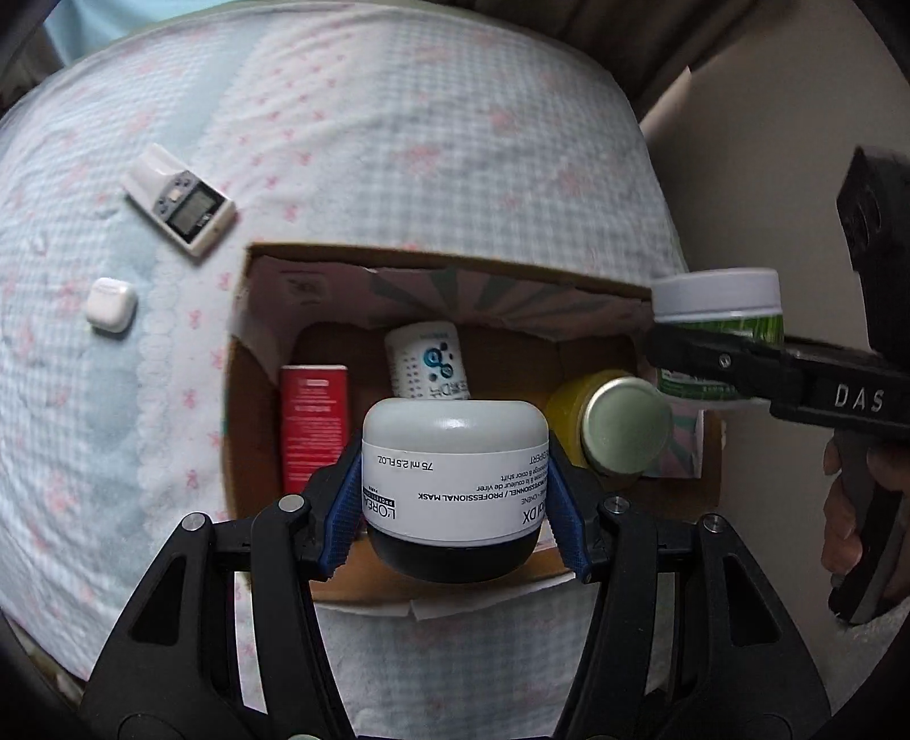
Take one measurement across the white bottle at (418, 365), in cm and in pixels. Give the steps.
Real span: about 4.8 cm
Edge pixels: (389, 370), (461, 358)
Span in the image = sqrt((461 - 389)^2 + (370 - 358)^2) = 73 px
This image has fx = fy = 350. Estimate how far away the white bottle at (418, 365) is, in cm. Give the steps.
Depth = focal length * real span / span in the image = 350 * 4.8 / 73 = 23.0 cm
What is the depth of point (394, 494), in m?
0.088
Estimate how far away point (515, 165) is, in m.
0.339
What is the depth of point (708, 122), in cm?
38.8
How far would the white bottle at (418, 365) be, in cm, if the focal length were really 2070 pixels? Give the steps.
Depth = focal length * real span / span in the image = 2070 * 4.8 / 73 = 136.1 cm
